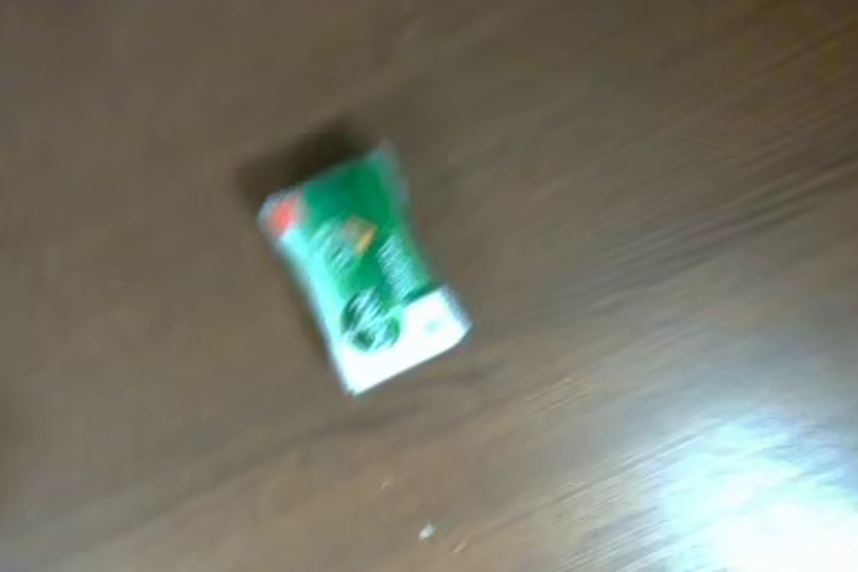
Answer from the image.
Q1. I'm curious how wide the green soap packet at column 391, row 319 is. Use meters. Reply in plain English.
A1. The width across the green soap packet at column 391, row 319 works out to 0.052 meters.

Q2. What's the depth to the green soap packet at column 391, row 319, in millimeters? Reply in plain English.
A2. The estimated depth of the green soap packet at column 391, row 319 from the camera is 298 millimeters.

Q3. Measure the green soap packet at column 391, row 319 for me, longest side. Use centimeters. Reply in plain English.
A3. The estimate for the length of the green soap packet at column 391, row 319 is 8.9 centimeters.

